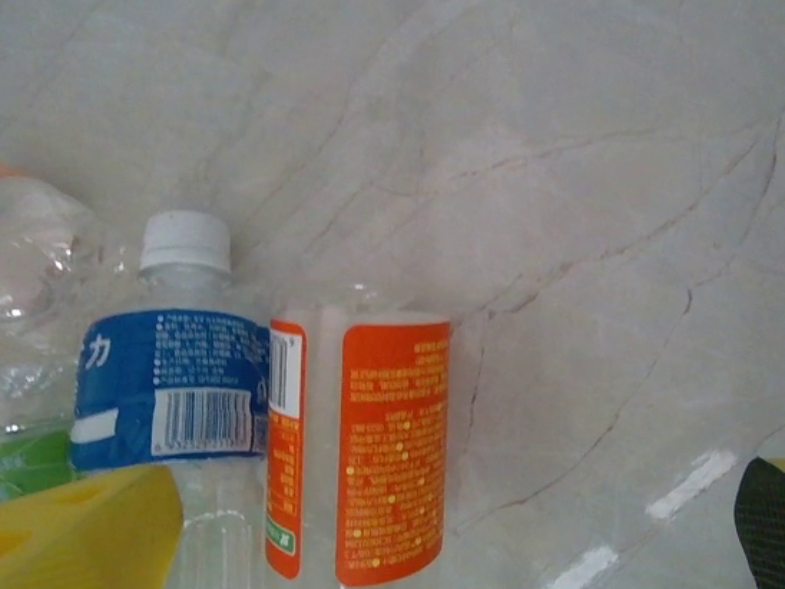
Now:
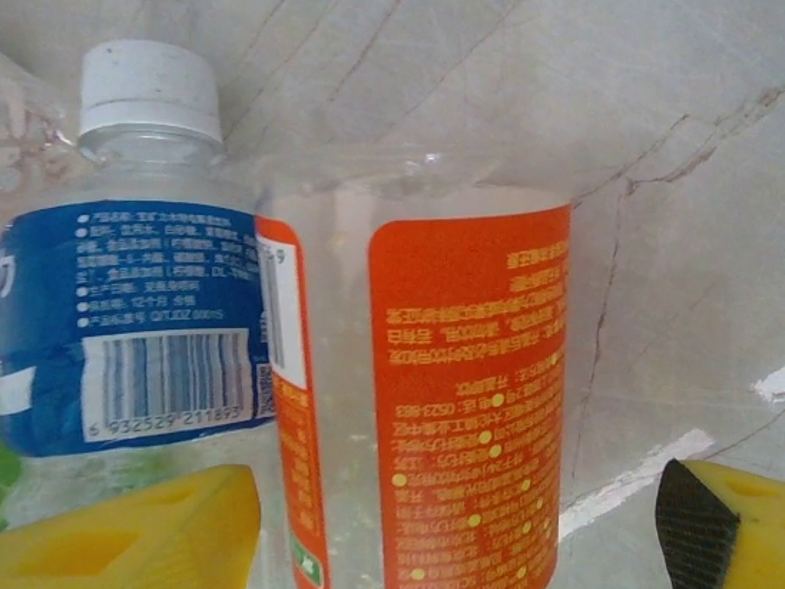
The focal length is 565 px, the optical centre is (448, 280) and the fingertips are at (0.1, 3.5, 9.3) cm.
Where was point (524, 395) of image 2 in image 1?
[422, 425]
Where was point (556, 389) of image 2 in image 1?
[440, 426]
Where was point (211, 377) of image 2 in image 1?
[229, 419]
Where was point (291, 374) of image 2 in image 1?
[289, 410]
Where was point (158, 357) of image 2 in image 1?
[200, 404]
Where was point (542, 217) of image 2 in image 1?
[433, 327]
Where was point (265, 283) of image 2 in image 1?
[276, 358]
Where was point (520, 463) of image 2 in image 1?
[419, 466]
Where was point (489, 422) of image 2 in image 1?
[402, 437]
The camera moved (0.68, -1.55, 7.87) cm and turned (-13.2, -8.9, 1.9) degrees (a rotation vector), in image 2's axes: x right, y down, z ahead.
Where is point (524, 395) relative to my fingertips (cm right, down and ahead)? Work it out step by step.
Same point in image 1: (422, 425)
Lens distortion: small
Corrected for the turn = (422, 425) rotated by (13.2, 8.9, -1.9) degrees = (512, 291)
Parallax in y = 291 - 395 = -104 px
Pixels from centre = 291 - 280 = 11 px
Depth = (focal length * move down - pixels from centre * move ahead) / parallax = (565 * (-1.55) - 11 * 7.87) / (-104) = (-875.75 - 86.57) / (-104) = -962.32 / (-104) = 9.3 cm
Right of the camera = (x - centre x) * depth / focal length = (524 - 448) * 9.3 / 565 = 1.3 cm
Down from the camera = (y - centre y) * depth / focal length = (395 - 280) * 9.3 / 565 = 1.9 cm
Offset = (right, down, depth) - fingertips = (1.3, 1.9, 9.3) - (0.1, 3.5, 9.3) = (1.2, -1.6, 0.0) cm
Is that point where the fingertips would close? maybe
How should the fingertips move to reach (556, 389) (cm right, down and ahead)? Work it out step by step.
Same point in image 1: (440, 426)
Lens distortion: small
Corrected for the turn = (440, 426) rotated by (13.2, 8.9, -1.9) degrees = (530, 292)
Parallax in y = 292 - 389 = -97 px
Pixels from centre = 292 - 280 = 12 px
Depth = (focal length * move down - pixels from centre * move ahead) / parallax = (565 * (-1.55) - 12 * 7.87) / (-97) = (-875.75 - 94.44) / (-97) = -970.19 / (-97) = 10.0 cm
Right of the camera = (x - centre x) * depth / focal length = (556 - 448) * 10.0 / 565 = 1.9 cm
Down from the camera = (y - centre y) * depth / focal length = (389 - 280) * 10.0 / 565 = 1.9 cm
Offset = (right, down, depth) - fingertips = (1.9, 1.9, 10.0) - (0.1, 3.5, 9.3) = (1.8, -1.6, 0.7) cm
Is that point where the fingertips would close? maybe
